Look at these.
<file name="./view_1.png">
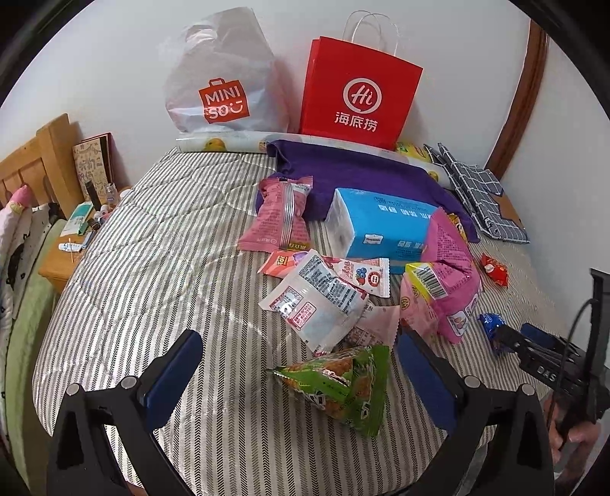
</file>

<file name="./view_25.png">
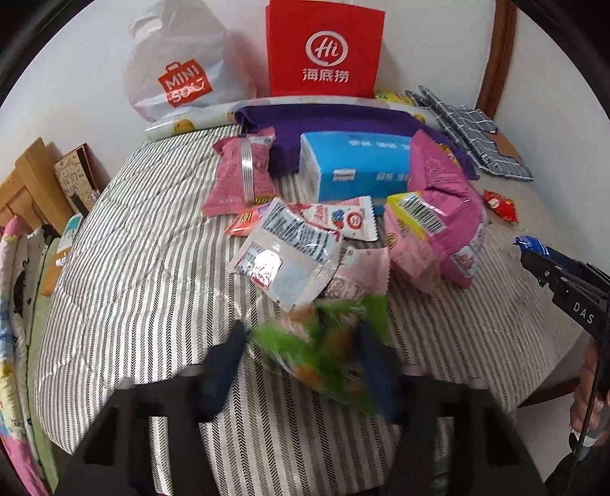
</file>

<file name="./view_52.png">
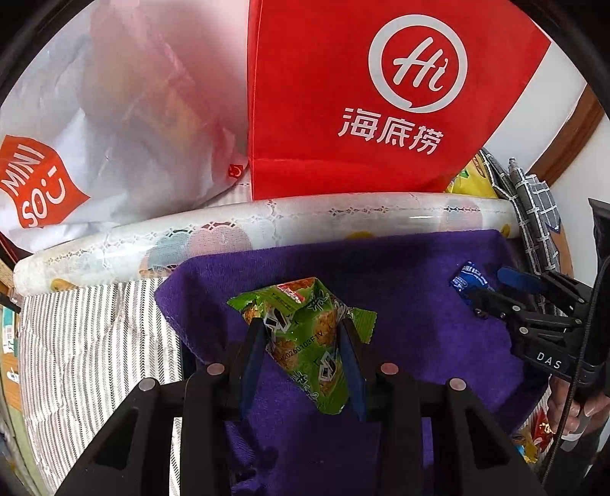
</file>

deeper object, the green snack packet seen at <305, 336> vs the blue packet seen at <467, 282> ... blue packet
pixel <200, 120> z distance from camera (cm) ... 15
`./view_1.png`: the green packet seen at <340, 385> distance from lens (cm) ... 12
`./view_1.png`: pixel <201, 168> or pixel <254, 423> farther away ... pixel <201, 168>
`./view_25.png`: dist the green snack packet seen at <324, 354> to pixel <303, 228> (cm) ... 9
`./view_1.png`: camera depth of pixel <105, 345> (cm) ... 14
